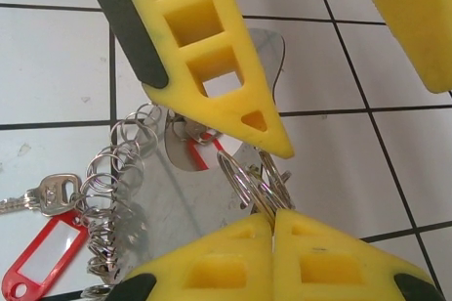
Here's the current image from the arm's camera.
[request] If someone viewed this photo upside down, would the silver key near (x=47, y=197) look lower than the red tag near (x=25, y=284) to them?
[reply] yes
[request] Is the strip of image to the left of the silver key near (x=47, y=197) wider than the strip to its right?
[reply] no
